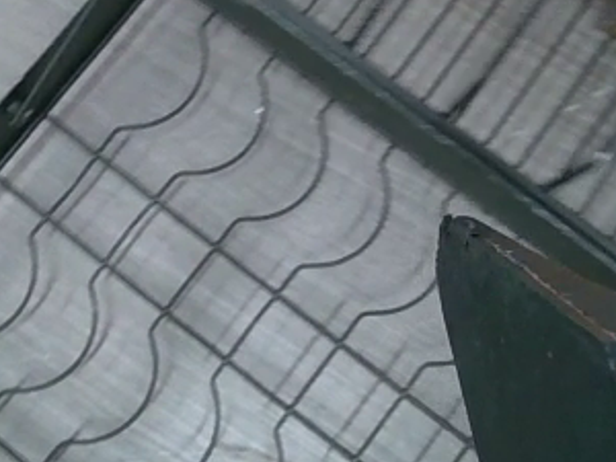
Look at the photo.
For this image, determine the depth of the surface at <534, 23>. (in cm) 40.1 centimeters
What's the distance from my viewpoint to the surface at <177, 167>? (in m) 0.377 meters
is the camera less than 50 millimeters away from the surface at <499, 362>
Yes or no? No
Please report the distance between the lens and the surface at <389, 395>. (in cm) 37.8 centimeters
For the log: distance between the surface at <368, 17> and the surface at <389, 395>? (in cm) 17.8 centimeters
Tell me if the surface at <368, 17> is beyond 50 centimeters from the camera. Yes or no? No
